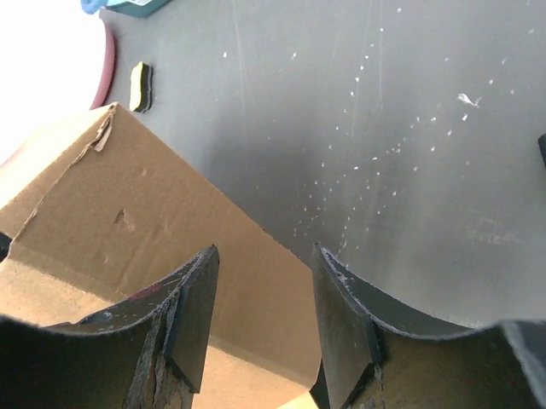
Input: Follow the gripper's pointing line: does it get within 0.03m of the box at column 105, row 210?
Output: Nope.
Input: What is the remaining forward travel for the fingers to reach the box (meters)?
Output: Approximately 0.008m.
